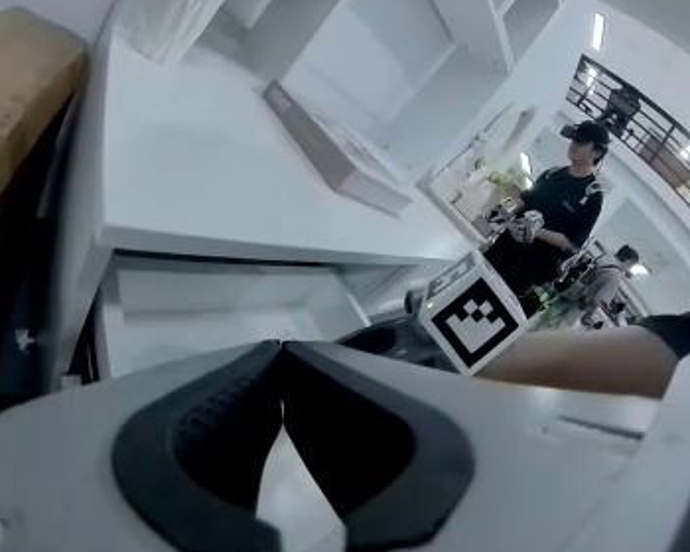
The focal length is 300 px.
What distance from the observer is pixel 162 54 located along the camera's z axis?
8.68 inches

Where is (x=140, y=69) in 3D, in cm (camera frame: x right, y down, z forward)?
(-19.2, -19.1, 19.3)

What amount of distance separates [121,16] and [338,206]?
0.38 metres

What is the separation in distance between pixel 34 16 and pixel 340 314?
29.81 inches

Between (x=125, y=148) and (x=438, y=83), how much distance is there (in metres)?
1.17

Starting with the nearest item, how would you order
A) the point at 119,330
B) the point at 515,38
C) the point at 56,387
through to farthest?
the point at 119,330, the point at 56,387, the point at 515,38

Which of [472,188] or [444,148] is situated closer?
[444,148]

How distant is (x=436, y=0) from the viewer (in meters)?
0.67

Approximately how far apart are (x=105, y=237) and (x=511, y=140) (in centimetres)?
244.6

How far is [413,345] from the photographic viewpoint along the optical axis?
281 mm

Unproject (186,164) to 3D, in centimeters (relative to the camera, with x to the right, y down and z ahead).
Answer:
(-10.1, -6.9, 16.3)

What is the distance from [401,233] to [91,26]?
670 mm

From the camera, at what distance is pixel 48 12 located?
0.723 ft

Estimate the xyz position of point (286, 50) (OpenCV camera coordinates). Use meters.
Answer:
(-0.092, -0.405, 0.427)

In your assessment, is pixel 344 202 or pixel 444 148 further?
pixel 444 148

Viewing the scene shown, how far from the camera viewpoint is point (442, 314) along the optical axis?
0.789 feet

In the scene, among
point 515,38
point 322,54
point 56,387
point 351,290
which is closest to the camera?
point 56,387

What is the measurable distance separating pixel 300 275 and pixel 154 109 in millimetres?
279

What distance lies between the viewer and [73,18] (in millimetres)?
258

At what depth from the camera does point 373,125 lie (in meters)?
1.04

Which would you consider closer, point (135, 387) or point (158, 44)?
point (135, 387)

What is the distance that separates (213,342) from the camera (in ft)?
1.12

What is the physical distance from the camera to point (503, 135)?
6.008 feet
